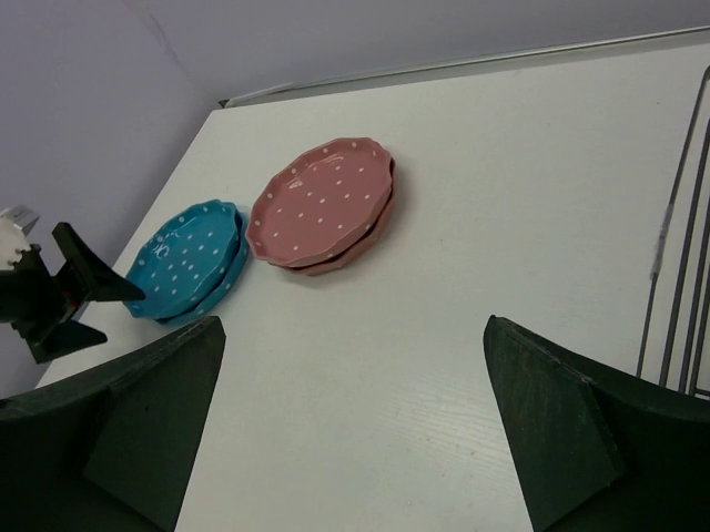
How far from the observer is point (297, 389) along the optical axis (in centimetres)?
43.7

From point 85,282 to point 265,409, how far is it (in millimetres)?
241

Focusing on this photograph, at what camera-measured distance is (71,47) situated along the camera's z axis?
0.70 meters

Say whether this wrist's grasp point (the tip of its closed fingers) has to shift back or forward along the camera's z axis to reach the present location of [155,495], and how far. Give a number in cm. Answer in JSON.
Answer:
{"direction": "back", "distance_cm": 4.8}

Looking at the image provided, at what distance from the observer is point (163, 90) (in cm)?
83.0

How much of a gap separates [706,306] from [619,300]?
0.05m

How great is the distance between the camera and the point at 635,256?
0.34 m

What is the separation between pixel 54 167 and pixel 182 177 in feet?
0.65

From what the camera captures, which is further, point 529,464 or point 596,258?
point 596,258

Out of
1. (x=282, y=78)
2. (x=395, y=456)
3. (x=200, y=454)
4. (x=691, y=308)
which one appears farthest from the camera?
(x=282, y=78)

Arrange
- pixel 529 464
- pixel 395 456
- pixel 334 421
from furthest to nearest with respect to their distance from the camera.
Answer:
pixel 334 421
pixel 395 456
pixel 529 464

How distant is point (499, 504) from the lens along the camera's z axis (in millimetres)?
303

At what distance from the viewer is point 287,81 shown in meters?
0.78

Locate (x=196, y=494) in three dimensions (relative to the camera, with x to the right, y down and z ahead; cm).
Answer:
(-15.4, 23.1, 43.2)

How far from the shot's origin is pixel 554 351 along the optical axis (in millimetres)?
104

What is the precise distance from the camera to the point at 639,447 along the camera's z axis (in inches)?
2.60

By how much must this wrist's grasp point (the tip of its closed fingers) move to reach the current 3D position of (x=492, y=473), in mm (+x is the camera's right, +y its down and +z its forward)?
(102, 132, 166)

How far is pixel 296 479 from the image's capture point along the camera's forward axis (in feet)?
1.27

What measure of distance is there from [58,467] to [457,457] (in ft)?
1.03

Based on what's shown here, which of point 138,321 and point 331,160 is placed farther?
point 138,321

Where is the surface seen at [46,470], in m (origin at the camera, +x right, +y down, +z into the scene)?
(-0.047, 0.032, 0.066)

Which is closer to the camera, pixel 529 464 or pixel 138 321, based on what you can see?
pixel 529 464

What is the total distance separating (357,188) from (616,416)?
0.45 meters

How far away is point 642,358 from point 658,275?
0.07 metres

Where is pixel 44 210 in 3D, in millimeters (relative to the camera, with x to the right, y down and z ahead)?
(-497, -88, 701)

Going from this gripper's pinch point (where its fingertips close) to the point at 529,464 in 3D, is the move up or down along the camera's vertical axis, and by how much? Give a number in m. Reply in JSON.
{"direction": "down", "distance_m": 0.030}

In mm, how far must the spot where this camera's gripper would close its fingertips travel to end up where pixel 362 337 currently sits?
286
